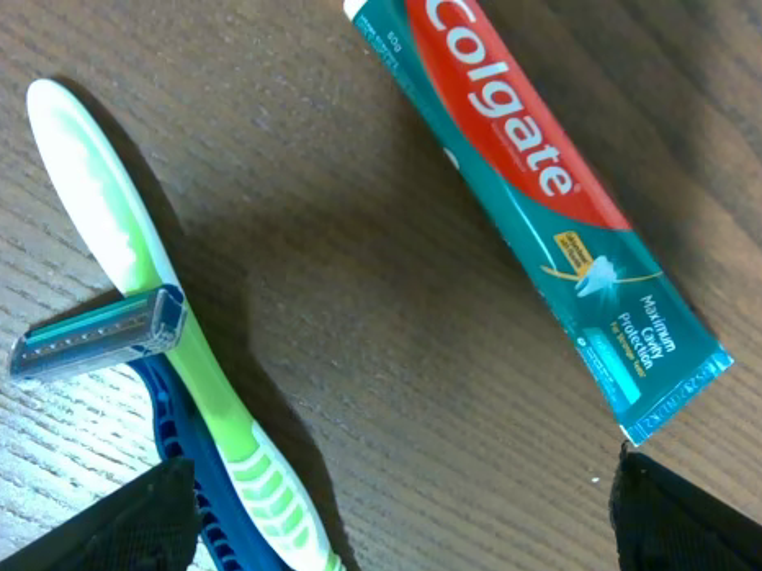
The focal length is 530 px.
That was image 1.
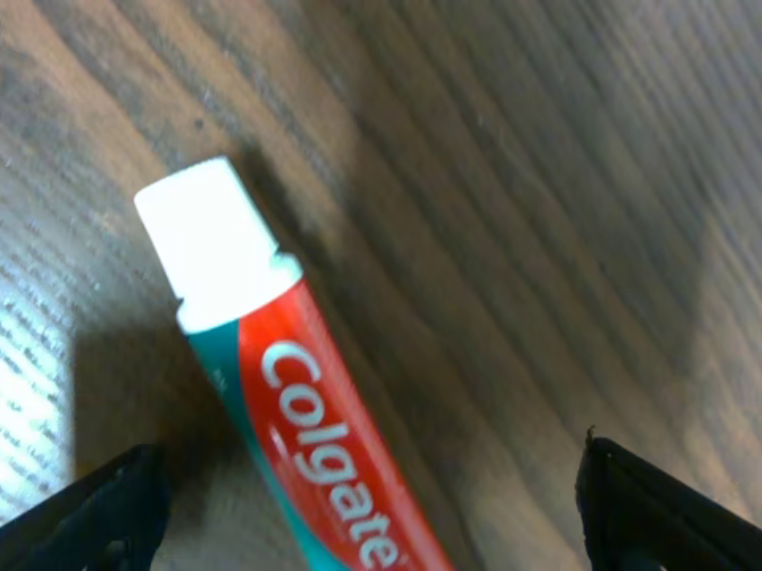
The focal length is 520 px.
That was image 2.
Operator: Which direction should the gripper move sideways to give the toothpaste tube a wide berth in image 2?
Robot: right
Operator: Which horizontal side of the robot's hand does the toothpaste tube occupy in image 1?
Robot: right
